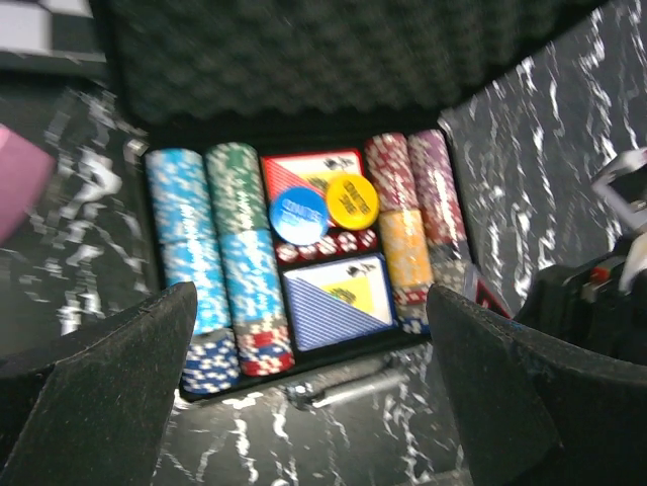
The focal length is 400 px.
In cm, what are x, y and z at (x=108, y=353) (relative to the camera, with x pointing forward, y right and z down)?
(8.7, -4.6, 2.4)

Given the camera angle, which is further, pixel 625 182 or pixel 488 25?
pixel 488 25

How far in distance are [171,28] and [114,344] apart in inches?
7.13

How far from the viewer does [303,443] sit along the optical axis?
34.5 centimetres

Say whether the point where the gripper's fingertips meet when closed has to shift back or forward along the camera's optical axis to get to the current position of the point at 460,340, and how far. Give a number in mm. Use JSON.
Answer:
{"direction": "back", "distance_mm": 32}

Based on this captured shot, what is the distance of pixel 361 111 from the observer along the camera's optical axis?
353mm

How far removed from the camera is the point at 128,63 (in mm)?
223

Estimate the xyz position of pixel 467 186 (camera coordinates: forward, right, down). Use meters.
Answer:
(0.437, 0.168, -0.066)

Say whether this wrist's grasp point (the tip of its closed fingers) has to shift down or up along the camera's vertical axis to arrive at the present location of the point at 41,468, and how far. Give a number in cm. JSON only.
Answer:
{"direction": "down", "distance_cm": 2.1}

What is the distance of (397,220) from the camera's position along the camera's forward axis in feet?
1.156

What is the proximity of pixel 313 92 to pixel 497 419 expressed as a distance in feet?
0.891

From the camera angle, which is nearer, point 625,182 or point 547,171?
point 625,182

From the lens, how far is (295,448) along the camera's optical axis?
34.2 centimetres

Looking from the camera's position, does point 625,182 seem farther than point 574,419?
Yes

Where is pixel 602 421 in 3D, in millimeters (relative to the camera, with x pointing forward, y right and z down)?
(61, 44, 27)

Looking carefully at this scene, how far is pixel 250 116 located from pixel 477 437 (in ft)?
0.916

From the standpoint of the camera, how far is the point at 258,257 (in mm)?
304

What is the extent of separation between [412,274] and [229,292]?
158mm

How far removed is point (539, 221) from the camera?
0.467 metres

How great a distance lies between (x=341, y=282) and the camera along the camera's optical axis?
33.8 centimetres

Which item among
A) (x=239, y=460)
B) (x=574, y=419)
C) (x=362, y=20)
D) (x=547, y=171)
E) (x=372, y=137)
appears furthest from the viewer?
(x=547, y=171)

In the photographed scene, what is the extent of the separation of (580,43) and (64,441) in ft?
2.252

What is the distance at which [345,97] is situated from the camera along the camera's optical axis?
326 millimetres

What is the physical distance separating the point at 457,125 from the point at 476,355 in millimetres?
392

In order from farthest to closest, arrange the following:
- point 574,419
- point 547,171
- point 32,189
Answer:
point 547,171
point 32,189
point 574,419

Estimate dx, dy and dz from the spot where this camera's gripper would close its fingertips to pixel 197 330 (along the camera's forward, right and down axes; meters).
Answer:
(0.134, -0.083, 0.042)

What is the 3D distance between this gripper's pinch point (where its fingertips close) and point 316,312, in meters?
0.183
